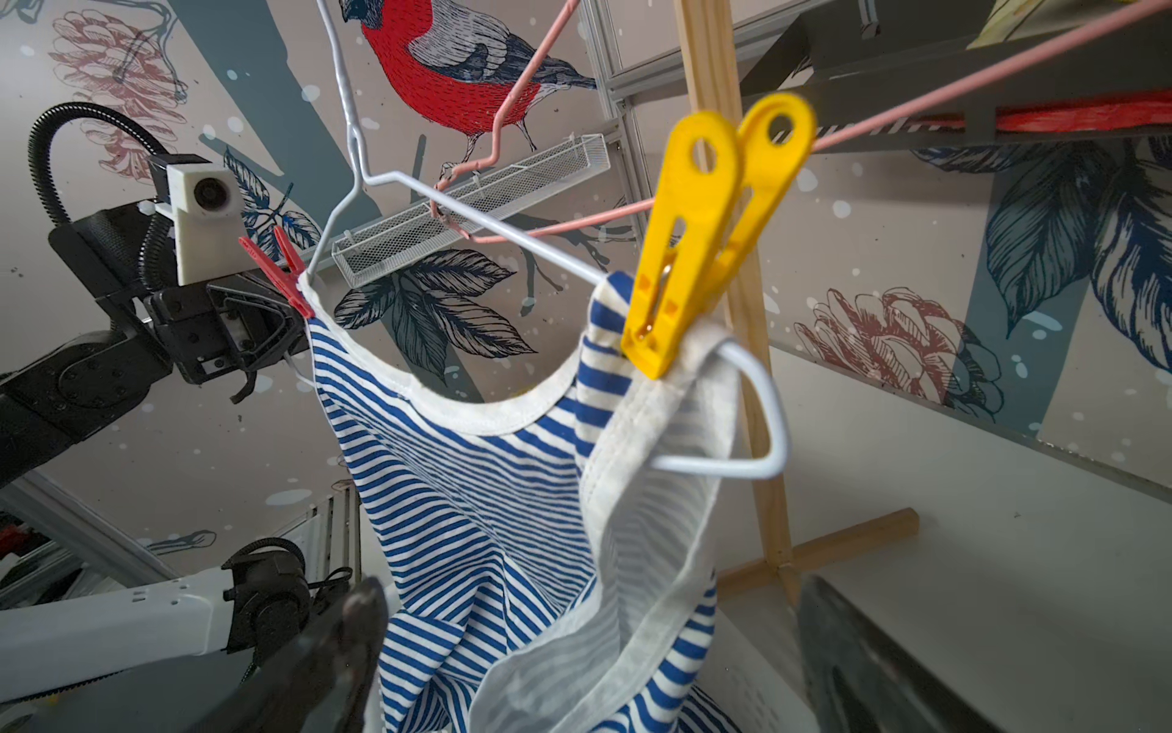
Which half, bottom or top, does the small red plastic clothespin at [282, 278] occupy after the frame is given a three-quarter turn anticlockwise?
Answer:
top
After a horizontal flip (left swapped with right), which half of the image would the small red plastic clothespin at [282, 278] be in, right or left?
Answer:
right
